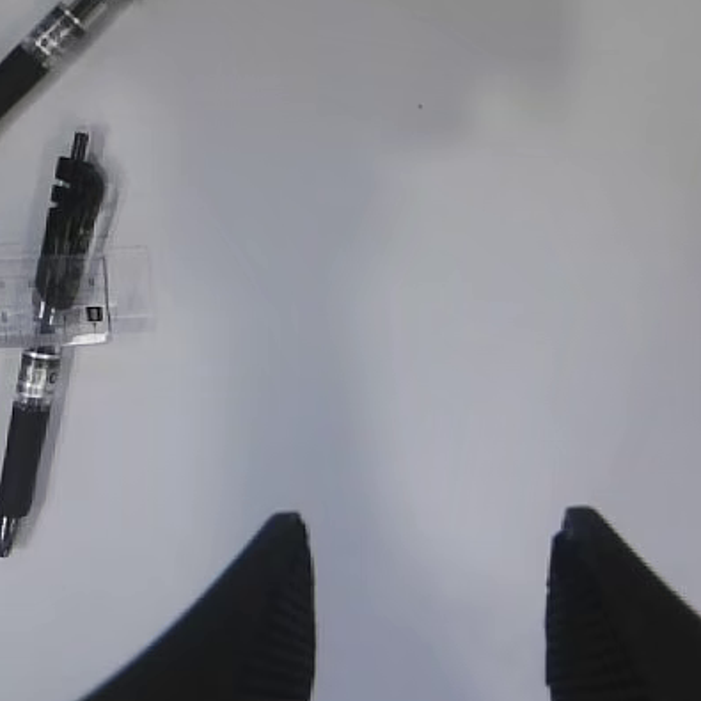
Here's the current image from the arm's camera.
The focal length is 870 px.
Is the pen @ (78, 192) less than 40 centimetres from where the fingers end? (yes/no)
yes
